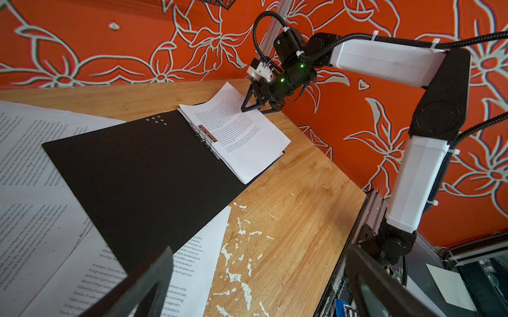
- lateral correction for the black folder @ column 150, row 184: left
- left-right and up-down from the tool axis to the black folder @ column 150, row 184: 0.217 meters to the left; 0.131 meters down
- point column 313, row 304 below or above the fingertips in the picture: below
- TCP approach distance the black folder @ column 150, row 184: 0.242 meters
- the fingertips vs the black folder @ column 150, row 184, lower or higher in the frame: lower
